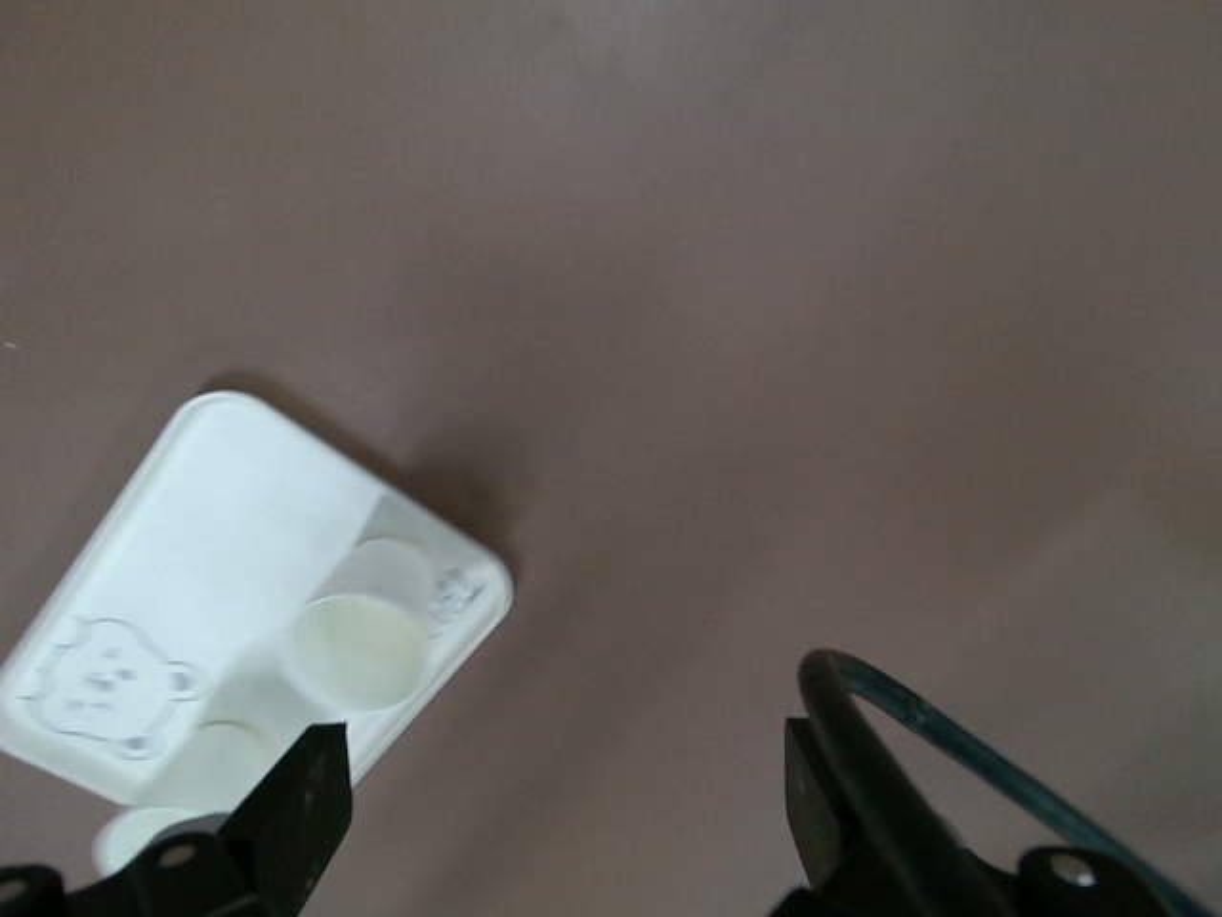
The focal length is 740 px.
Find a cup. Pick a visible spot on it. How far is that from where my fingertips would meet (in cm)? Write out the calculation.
Where the fingertips would meet: pixel (566, 730), depth ≈ 16.4 cm
Cup: pixel (354, 654), depth ≈ 38.2 cm
Forward = object depth - fingertip depth = 38.2 - 16.4 = 21.8 cm
Right of the fingertips ≈ -12.5 cm
Down from the fingertips ≈ 4.0 cm
Distance = √(forward² + right² + down²) = √(21.8² + (-12.5)² + 4.0²) = 25.4 cm
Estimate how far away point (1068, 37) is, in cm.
37.0
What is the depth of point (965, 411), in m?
0.445
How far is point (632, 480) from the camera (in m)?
0.450
